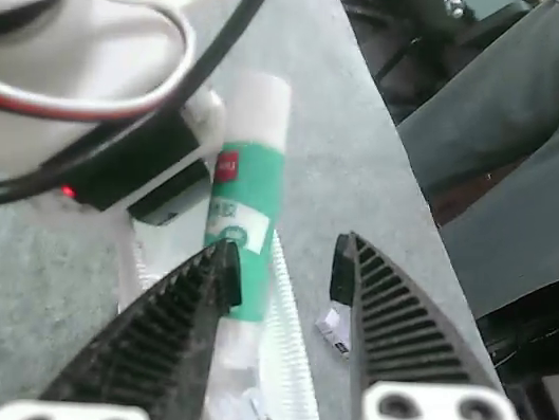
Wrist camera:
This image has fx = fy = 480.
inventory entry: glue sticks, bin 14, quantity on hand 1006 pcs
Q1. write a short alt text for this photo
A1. a gripper's dark ridged jaws reaching over a cluttered grey tabletop.

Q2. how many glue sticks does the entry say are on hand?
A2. 1006 pcs

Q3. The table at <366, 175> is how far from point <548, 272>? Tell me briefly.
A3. The Euclidean distance from point <548, 272> to the table at <366, 175> measures 40.3 cm.

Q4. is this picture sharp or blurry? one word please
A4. blurry

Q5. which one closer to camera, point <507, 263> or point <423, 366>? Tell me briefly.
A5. Looking at point <507, 263> and point <423, 366>, what sits nearer the lens is point <423, 366>.

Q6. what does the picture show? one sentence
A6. it shows a close-up from a gripper camera of a green and white glue stick lying on a grey table, next to a white device with cables and a small red light, with someone's legs off to the side.

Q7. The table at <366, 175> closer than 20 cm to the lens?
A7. no

